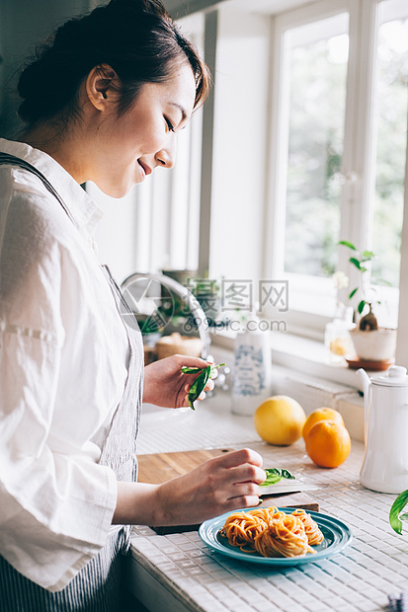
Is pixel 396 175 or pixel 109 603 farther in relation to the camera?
pixel 396 175

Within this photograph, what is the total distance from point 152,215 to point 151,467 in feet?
5.43

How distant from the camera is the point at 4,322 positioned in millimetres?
711

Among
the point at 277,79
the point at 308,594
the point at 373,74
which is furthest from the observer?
the point at 277,79

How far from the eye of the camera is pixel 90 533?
75 cm

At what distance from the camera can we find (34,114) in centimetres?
101

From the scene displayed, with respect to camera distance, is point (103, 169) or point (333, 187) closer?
point (103, 169)

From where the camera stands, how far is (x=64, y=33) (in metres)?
1.01

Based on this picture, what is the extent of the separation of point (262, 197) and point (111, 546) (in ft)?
5.47

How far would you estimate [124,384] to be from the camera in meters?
0.91

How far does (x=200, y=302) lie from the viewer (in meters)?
2.11

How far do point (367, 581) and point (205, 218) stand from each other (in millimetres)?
1633

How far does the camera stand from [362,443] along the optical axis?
1.52m

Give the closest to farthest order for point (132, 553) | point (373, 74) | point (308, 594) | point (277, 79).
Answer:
point (308, 594) < point (132, 553) < point (373, 74) < point (277, 79)

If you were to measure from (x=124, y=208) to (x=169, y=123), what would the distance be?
5.30 ft

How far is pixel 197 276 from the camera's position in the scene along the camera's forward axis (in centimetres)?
218

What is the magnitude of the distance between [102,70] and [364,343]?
981mm

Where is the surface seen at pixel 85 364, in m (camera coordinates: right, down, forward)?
(-0.14, 0.07, 0.77)

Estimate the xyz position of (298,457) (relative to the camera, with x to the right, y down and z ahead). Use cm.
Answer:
(20, 33, 141)

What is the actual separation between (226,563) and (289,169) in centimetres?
169

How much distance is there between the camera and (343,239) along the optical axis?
6.56ft

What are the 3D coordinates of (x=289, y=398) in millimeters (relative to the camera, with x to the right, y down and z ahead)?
(210, 226, 1607)

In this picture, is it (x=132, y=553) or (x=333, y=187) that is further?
(x=333, y=187)
